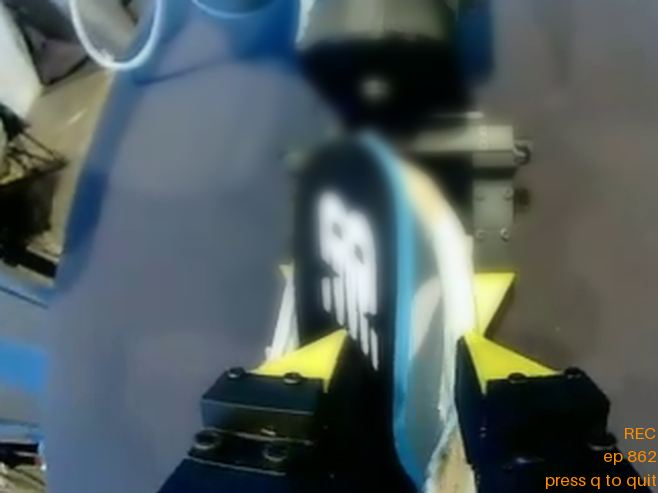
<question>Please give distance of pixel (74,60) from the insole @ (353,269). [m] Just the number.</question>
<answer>2.881</answer>
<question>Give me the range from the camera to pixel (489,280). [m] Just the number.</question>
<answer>0.187</answer>
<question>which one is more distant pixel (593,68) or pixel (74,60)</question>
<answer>pixel (74,60)</answer>
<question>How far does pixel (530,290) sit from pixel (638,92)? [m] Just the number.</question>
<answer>0.163</answer>
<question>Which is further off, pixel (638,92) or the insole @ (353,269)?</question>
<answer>pixel (638,92)</answer>
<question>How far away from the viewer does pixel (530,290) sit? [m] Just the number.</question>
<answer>0.224</answer>
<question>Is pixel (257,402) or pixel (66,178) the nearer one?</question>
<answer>pixel (257,402)</answer>
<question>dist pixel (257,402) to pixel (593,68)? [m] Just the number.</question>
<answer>0.302</answer>
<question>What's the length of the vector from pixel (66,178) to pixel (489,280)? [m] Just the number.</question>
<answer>2.220</answer>
